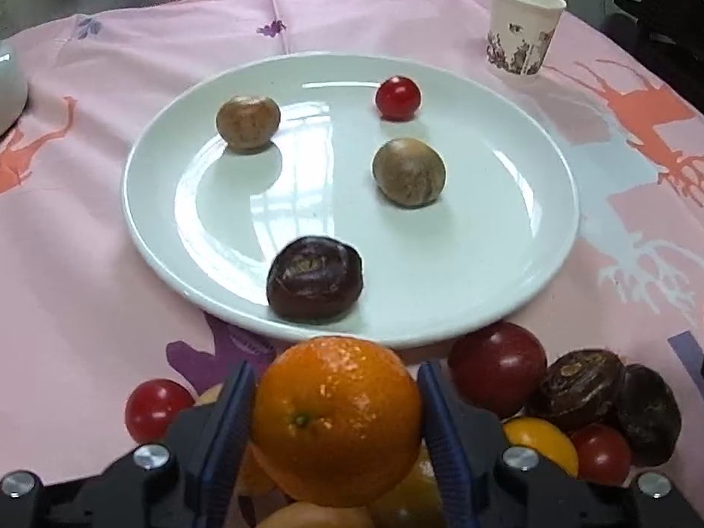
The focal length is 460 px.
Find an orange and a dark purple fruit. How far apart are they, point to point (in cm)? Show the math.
Orange: pixel (336, 417), depth: about 10.0 cm
Dark purple fruit: pixel (315, 278), depth: about 19.2 cm
Offset in the image plane: about 2.8 cm
Depth offset = 19.2 - 10.0 = 9.2 cm
Straight-line distance = sqrt(offset in the image plane^2 + depth offset^2) = sqrt(2.8^2 + 9.2^2) = 9.6 cm
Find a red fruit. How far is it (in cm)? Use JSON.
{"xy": [499, 363], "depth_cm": 16.5}
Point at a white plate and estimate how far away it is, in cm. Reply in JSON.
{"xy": [211, 217], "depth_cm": 24.7}
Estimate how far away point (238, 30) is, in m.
0.421
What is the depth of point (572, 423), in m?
0.152
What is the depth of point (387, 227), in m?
0.247
